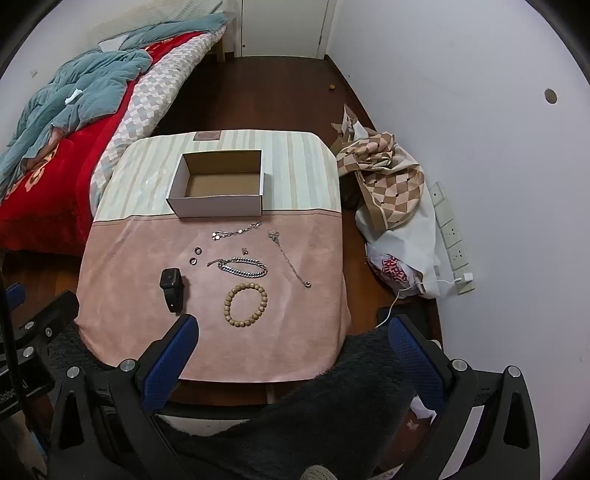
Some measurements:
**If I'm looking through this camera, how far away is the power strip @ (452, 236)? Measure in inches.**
27.8 inches

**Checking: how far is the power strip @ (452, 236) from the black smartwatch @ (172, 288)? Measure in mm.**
888 millimetres

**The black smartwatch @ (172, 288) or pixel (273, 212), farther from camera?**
pixel (273, 212)

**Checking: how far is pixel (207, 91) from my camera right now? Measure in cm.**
134.1 centimetres

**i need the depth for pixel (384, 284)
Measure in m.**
0.889 metres

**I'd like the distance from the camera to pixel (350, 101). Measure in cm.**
143.3 centimetres

